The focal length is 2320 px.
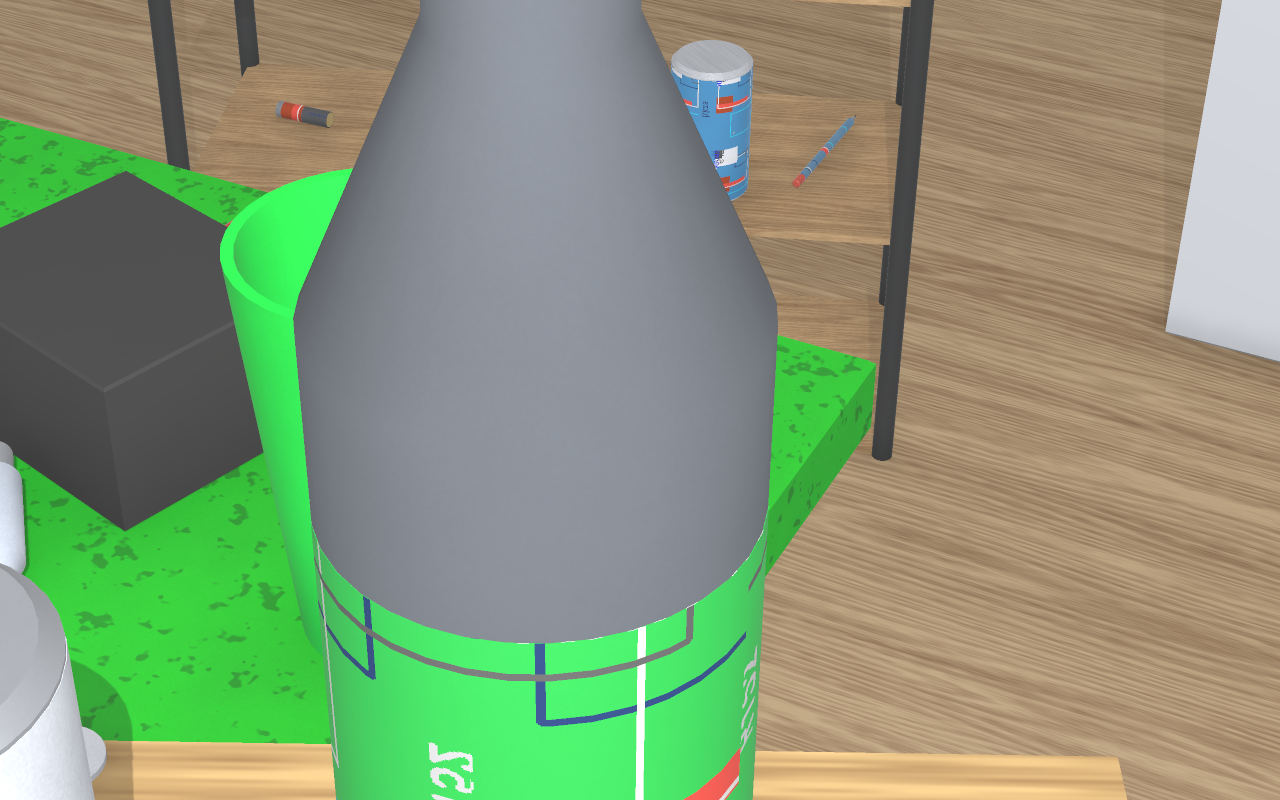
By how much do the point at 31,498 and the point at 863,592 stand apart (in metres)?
1.27

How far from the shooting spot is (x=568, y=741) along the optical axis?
36.7cm

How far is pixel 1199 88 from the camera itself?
2552 millimetres

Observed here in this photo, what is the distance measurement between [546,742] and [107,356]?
27.4 centimetres

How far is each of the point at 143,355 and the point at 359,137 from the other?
1.42 metres

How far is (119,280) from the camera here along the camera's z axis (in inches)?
24.85

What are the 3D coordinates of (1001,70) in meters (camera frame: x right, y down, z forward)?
(0.403, -0.367, 2.581)

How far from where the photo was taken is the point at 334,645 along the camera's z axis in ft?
1.25

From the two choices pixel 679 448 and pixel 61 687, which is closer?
pixel 679 448

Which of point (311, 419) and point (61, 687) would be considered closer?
point (311, 419)

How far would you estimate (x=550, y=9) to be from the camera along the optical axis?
12.49 inches

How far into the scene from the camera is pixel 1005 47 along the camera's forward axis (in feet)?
8.62

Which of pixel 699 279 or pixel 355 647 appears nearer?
pixel 699 279

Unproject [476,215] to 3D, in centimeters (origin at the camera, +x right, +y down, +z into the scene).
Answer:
(-2.3, -2.6, 32.7)

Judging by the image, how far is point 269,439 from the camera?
21.18 inches

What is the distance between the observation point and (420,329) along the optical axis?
333mm

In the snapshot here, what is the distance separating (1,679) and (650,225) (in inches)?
5.55

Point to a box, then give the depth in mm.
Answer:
(121,350), 604 mm
